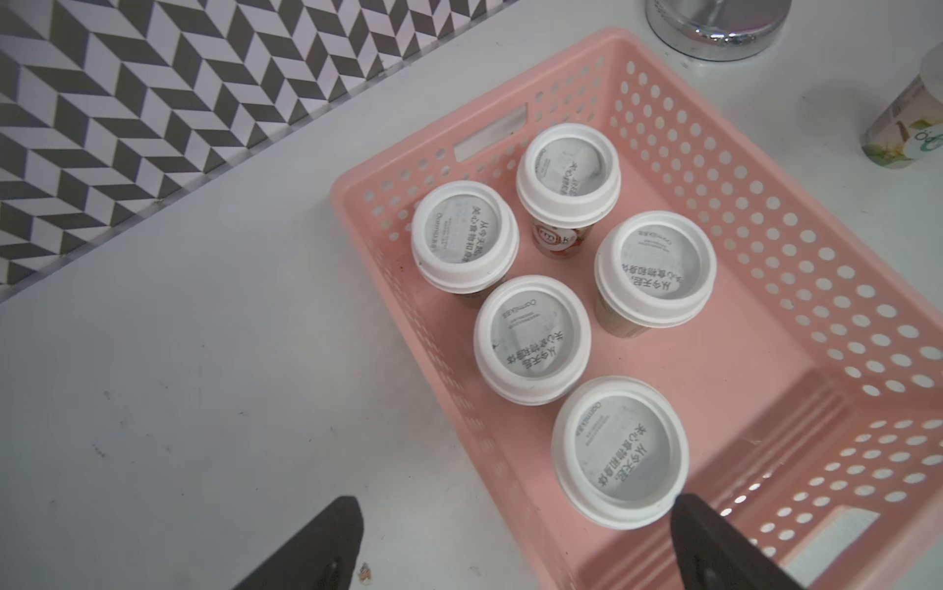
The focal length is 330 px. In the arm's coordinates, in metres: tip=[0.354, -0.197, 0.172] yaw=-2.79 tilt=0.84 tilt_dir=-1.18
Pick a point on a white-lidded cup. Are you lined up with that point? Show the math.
White-lidded cup: pixel (532, 326)
Going straight down, the gripper lands at: (508, 472)
Gap right in the image ≈ 0.016 m
Gap up in the image ≈ 0.079 m
Image right, in the arm's axes = (cos(yaw), sin(yaw)) = (cos(-2.79), sin(-2.79)) = (-0.939, -0.344)
Image up, in the arm's axes = (-sin(yaw), cos(yaw)) = (0.344, -0.939)
Move = gap right * image right + gap up * image up = 0.016 * (-0.939, -0.344) + 0.079 * (0.344, -0.939) = (0.012, -0.080) m
New position = tip + move = (0.354, -0.197) + (0.012, -0.080) = (0.366, -0.277) m
Distance to move = sqrt(0.012^2 + (-0.080)^2) = 0.081 m
Lined up (within 0.02 m)? 0.081 >= 0.02, so no
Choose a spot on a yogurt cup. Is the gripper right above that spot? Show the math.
Yogurt cup: pixel (568, 170)
Going straight down, the gripper lands at: (508, 472)
Gap right in the image ≈ 0.045 m
Gap up in the image ≈ 0.188 m
Image right, in the arm's axes = (cos(yaw), sin(yaw)) = (cos(-2.79), sin(-2.79)) = (-0.939, -0.344)
Image up, in the arm's axes = (-sin(yaw), cos(yaw)) = (0.344, -0.939)
Move = gap right * image right + gap up * image up = 0.045 * (-0.939, -0.344) + 0.188 * (0.344, -0.939) = (0.022, -0.192) m
New position = tip + move = (0.354, -0.197) + (0.022, -0.192) = (0.376, -0.389) m
Distance to move = sqrt(0.022^2 + (-0.192)^2) = 0.193 m
Lined up (within 0.02 m)? 0.193 >= 0.02, so no
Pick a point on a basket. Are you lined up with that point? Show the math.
Basket: pixel (800, 377)
Going straight down, the gripper lands at: (508, 472)
Gap right in the image ≈ 0.223 m
Gap up in the image ≈ 0.063 m
Image right, in the arm's axes = (cos(yaw), sin(yaw)) = (cos(-2.79), sin(-2.79)) = (-0.939, -0.344)
Image up, in the arm's axes = (-sin(yaw), cos(yaw)) = (0.344, -0.939)
Move = gap right * image right + gap up * image up = 0.223 * (-0.939, -0.344) + 0.063 * (0.344, -0.939) = (-0.188, -0.136) m
New position = tip + move = (0.354, -0.197) + (-0.188, -0.136) = (0.166, -0.333) m
Distance to move = sqrt((-0.188)^2 + (-0.136)^2) = 0.232 m
Lined up (within 0.02 m)? 0.232 >= 0.02, so no
